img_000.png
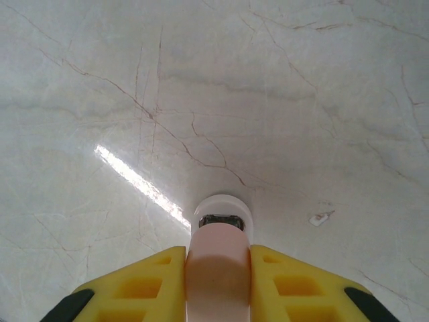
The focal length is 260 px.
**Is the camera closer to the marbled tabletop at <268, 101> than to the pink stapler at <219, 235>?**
no

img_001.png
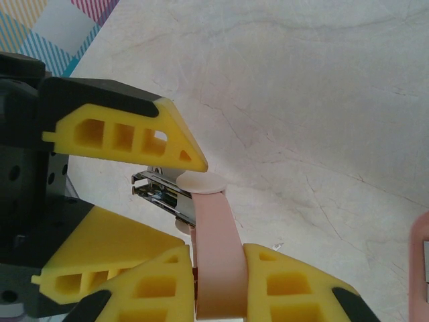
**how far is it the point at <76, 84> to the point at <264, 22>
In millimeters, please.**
287

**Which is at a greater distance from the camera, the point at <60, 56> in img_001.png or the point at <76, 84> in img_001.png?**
point at <60, 56> in img_001.png

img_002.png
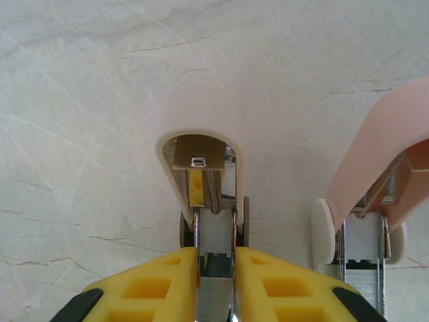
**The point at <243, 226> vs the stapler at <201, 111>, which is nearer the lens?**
stapler at <201, 111>

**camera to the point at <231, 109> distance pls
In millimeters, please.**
61

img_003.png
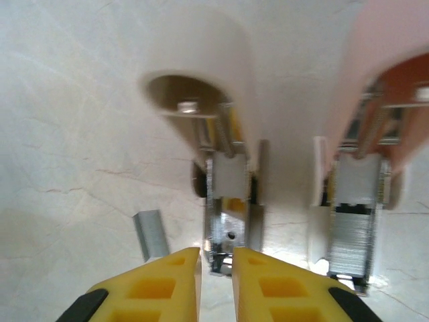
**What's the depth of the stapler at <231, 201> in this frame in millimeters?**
106

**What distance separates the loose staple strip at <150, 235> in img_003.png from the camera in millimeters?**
141

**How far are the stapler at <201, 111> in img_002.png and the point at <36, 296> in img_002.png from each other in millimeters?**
142

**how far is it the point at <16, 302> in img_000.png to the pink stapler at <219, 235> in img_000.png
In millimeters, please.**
139

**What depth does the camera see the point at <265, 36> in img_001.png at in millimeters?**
306

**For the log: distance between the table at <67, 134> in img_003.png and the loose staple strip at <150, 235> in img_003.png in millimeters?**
72

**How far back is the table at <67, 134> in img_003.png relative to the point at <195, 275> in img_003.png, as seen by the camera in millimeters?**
72

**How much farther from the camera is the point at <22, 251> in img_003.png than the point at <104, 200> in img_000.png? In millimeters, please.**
45

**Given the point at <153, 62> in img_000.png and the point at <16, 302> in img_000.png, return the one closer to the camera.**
point at <153, 62> in img_000.png

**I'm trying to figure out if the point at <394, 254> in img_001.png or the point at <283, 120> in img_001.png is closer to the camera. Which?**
point at <394, 254> in img_001.png

